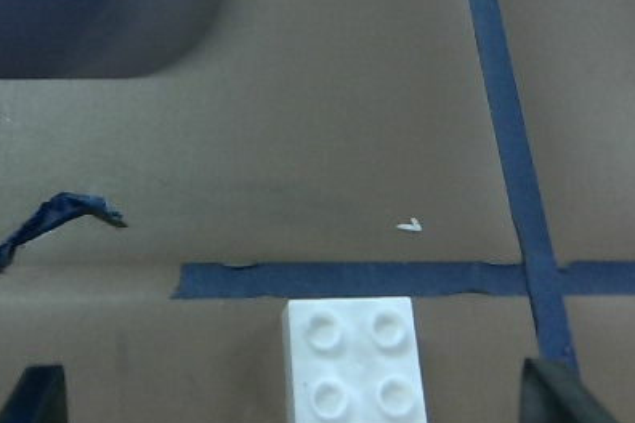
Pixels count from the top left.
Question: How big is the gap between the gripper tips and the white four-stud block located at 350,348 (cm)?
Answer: ~2.6 centimeters

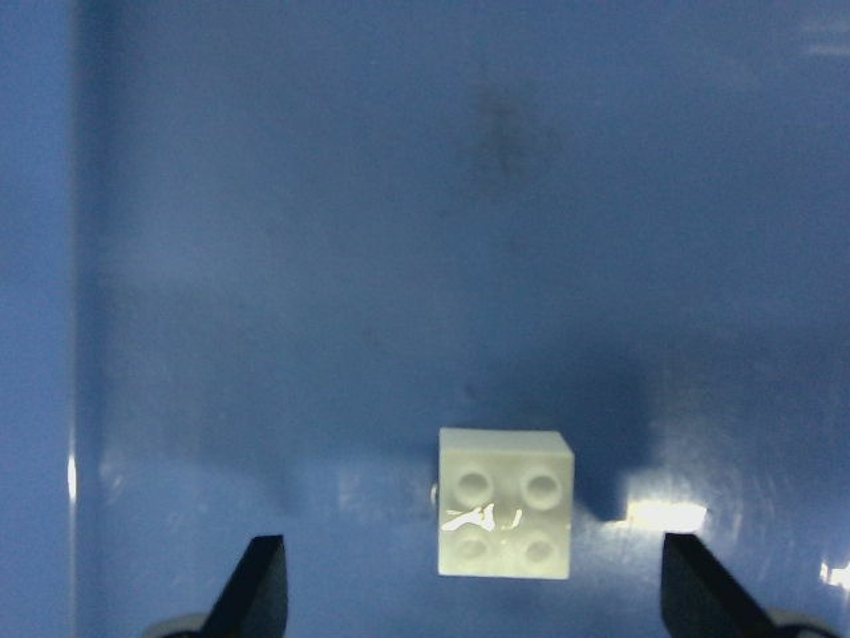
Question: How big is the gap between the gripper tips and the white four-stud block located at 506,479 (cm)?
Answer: ~2.2 centimeters

